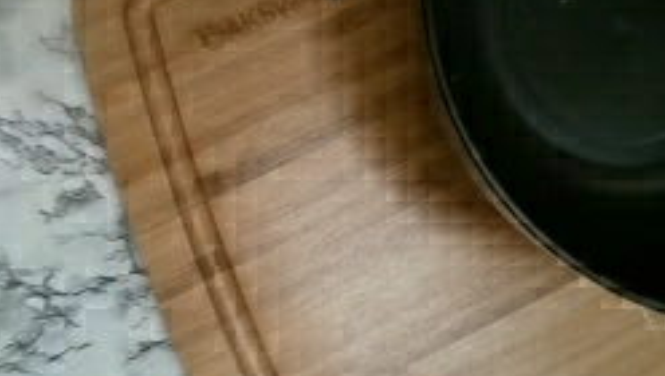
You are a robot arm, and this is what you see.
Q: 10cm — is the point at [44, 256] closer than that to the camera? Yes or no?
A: No.
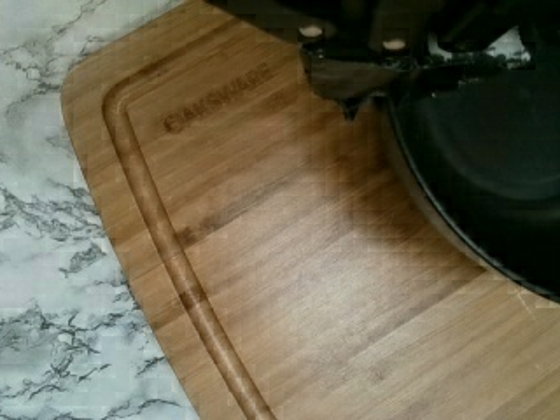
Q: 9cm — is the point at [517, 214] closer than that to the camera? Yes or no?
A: No.
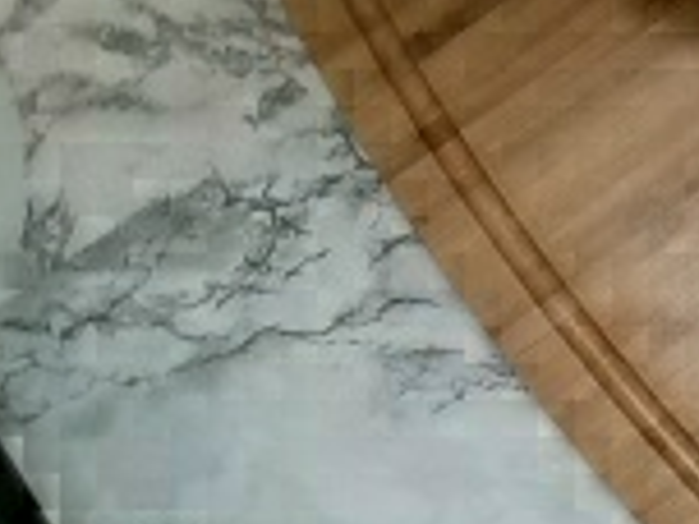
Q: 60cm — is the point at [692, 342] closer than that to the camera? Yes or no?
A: Yes.
